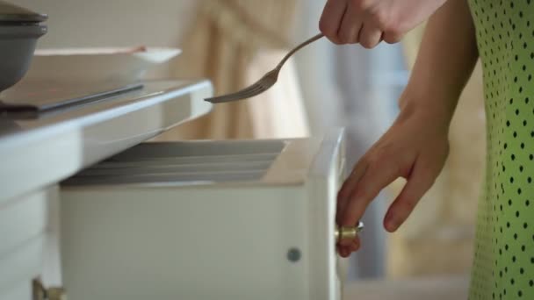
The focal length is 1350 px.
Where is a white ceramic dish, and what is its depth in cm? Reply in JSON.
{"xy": [97, 63], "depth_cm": 140.6}
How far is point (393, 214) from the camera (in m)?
1.367
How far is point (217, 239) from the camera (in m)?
1.087
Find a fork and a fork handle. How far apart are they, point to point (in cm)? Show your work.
Fork: at (263, 80), depth: about 135.9 cm
Fork handle: at (299, 48), depth: about 136.8 cm
Offset across the image: about 4.8 cm
Depth offset = 136.8 - 135.9 = 0.9 cm
Straight-line distance = sqrt(offset across the image^2 + depth offset^2) = sqrt(4.8^2 + 0.9^2) = 4.9 cm
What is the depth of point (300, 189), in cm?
107.0
